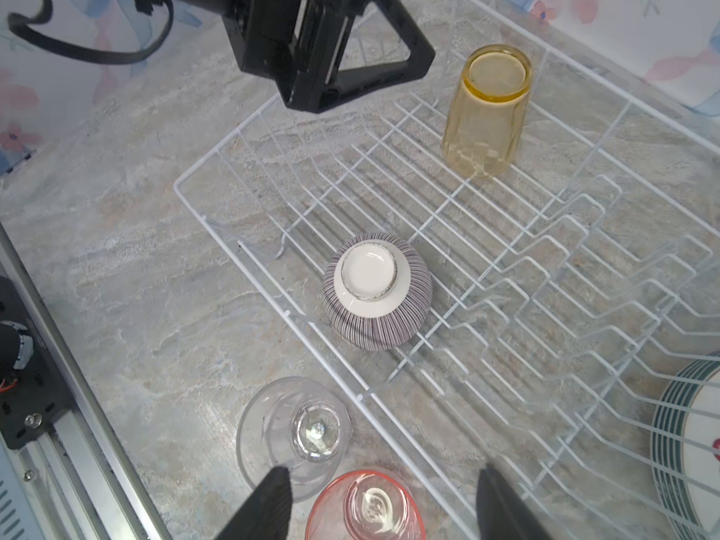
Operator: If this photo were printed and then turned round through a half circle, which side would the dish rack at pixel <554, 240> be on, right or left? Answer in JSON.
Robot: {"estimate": "left"}
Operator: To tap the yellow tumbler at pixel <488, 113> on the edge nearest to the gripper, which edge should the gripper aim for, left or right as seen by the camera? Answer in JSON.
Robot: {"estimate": "left"}
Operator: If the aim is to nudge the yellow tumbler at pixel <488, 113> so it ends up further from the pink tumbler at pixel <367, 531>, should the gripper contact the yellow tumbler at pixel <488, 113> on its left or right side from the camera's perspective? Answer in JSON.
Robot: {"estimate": "left"}
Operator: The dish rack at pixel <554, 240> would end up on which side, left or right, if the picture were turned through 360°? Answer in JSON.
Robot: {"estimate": "right"}
